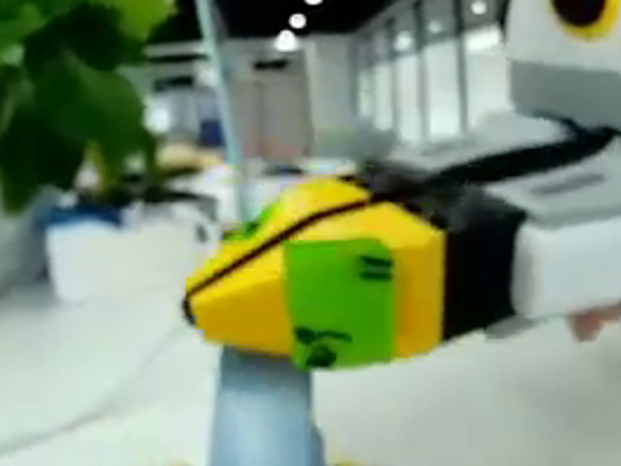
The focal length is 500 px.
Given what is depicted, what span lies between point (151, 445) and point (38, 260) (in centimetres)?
25.7

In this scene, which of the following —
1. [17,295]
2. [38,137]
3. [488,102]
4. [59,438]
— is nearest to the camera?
[59,438]

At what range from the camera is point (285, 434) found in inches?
3.60

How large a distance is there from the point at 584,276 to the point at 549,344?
0.480ft

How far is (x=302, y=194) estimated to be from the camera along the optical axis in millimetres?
131

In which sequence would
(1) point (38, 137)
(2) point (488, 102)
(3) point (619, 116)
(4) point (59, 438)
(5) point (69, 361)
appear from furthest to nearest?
(2) point (488, 102), (1) point (38, 137), (5) point (69, 361), (4) point (59, 438), (3) point (619, 116)

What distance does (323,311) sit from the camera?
0.303 feet

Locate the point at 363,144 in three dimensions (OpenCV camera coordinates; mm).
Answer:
(696, -1149, 6466)

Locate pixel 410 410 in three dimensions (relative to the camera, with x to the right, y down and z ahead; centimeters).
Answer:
(3.8, 6.6, 17.6)

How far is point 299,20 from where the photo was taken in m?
6.16

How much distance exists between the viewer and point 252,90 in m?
6.13

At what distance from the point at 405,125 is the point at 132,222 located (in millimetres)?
5711

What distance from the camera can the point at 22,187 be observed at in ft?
0.95

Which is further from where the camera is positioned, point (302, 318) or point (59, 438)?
point (59, 438)

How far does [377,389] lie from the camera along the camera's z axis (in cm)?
19.3

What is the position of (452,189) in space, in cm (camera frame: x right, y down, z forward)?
(3.3, -1.0, 11.2)

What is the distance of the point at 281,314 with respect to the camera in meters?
0.09

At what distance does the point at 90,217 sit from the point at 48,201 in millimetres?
71

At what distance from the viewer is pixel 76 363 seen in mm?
213

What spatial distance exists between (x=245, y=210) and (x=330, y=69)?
619.2 centimetres

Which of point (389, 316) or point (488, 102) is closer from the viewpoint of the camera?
point (389, 316)

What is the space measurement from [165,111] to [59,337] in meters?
6.07

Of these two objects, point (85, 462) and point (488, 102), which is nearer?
point (85, 462)
